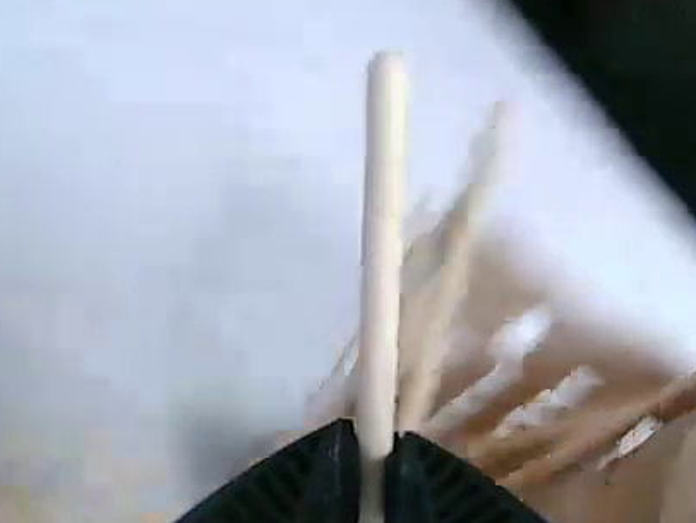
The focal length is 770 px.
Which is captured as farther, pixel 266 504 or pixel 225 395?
pixel 225 395

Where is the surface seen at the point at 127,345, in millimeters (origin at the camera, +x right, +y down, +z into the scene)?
(-90, 35, 322)

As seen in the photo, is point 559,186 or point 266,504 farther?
point 559,186

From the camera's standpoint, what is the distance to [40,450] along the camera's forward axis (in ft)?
0.96

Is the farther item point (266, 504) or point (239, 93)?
point (239, 93)

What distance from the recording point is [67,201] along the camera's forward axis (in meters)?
0.34

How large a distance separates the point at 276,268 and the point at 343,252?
3.6 centimetres

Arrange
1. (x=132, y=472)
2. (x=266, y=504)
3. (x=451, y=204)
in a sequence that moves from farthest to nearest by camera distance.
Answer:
(x=451, y=204) > (x=132, y=472) > (x=266, y=504)

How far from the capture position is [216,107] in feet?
1.29

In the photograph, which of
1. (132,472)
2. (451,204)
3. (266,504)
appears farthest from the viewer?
(451,204)

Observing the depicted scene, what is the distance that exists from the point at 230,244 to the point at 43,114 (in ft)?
0.32

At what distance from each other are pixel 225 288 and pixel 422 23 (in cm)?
22.4

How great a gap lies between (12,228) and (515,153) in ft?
0.88

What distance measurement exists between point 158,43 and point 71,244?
4.74 inches

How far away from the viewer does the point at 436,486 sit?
0.11 meters

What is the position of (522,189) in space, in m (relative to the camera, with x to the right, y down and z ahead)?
(0.099, -0.041, 0.439)

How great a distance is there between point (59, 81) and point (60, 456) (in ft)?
0.57

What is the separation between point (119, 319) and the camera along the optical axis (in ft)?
1.07

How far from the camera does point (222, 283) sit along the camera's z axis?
349 mm

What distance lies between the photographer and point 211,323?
338 millimetres

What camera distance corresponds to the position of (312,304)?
359mm

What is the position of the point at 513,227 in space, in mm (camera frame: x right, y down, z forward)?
(91, -19, 423)

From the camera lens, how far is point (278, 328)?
347 mm
